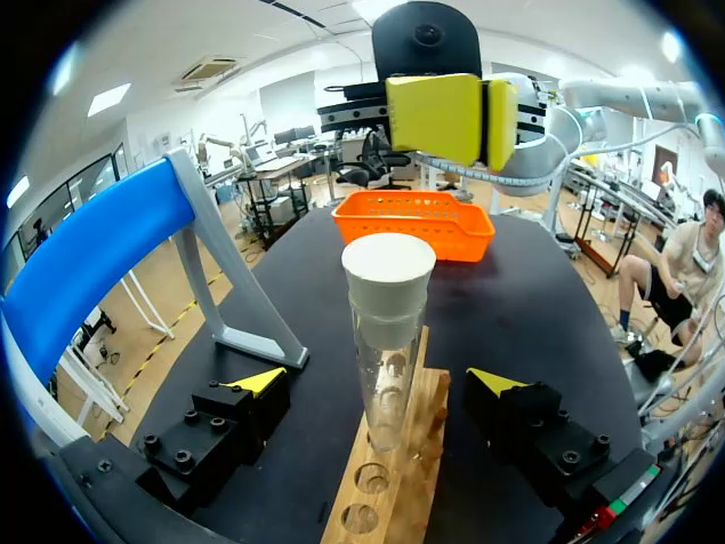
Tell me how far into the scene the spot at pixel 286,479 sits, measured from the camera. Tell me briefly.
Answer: About 163mm from the camera.
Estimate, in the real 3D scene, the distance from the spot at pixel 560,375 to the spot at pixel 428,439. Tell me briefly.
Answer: Around 193mm, point to point.
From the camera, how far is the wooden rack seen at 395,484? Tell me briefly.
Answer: Roughly 104mm from the viewpoint.
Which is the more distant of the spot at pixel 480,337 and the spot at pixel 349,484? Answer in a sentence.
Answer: It would be the spot at pixel 480,337.
